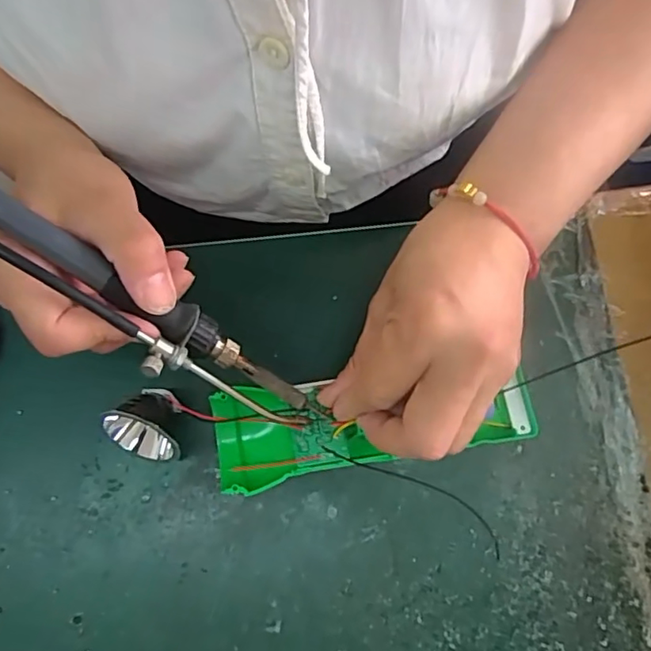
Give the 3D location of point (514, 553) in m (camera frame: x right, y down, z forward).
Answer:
(0.095, 0.116, 0.294)

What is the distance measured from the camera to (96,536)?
282 millimetres

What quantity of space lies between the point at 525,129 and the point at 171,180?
0.18 metres

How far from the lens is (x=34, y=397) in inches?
11.72

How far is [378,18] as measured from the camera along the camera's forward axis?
0.21 metres

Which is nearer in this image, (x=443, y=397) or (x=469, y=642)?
(x=443, y=397)

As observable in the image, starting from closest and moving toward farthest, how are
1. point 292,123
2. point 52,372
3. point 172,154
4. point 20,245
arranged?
point 20,245 → point 292,123 → point 172,154 → point 52,372

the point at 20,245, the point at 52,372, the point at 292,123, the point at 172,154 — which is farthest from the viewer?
the point at 52,372

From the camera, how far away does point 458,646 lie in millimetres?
281

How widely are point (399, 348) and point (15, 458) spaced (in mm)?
212

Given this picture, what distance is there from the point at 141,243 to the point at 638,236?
0.28m

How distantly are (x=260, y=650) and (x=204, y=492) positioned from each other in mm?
80

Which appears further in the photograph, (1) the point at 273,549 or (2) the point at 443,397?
(1) the point at 273,549

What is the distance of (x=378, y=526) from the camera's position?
294mm

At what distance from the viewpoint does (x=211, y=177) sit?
294mm

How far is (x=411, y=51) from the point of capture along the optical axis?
22.3cm

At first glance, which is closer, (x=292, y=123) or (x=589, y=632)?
(x=292, y=123)

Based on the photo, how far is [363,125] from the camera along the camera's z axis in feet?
0.83

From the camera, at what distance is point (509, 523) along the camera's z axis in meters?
0.30

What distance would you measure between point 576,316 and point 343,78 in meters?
0.19

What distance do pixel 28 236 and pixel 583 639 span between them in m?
0.32

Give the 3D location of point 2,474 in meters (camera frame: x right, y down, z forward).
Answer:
(-0.169, 0.078, 0.285)

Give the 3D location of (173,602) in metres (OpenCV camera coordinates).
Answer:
(-0.077, 0.138, 0.276)
